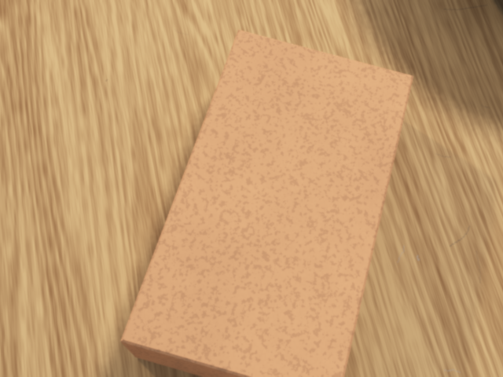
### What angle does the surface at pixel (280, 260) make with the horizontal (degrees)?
0 deg

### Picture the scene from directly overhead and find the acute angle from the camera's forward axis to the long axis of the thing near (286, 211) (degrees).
16 deg

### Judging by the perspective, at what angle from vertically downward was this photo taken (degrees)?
23 deg

